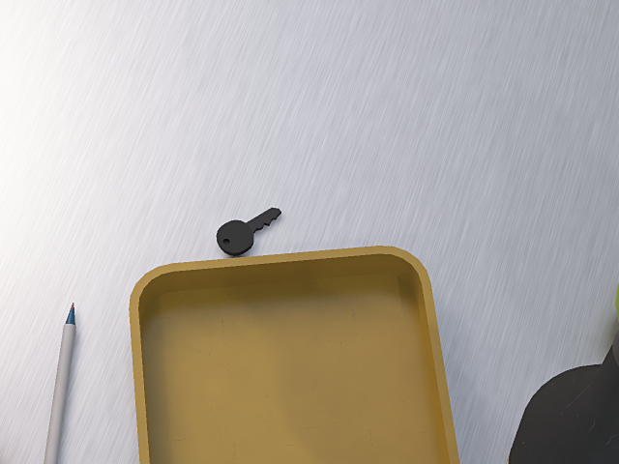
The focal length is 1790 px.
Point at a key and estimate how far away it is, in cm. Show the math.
Pixel: (243, 232)
Edge pixels: (219, 246), (277, 217)
Apparent size = sqrt((277 - 219)**2 + (246 - 217)**2) = 65 px
True size ~ 3.8 cm
Depth = focal length * true size / apparent size = 1790 * 3.8 / 65 = 104.6 cm
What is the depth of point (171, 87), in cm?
106.3
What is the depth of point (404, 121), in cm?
105.6
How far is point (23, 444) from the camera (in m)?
0.95
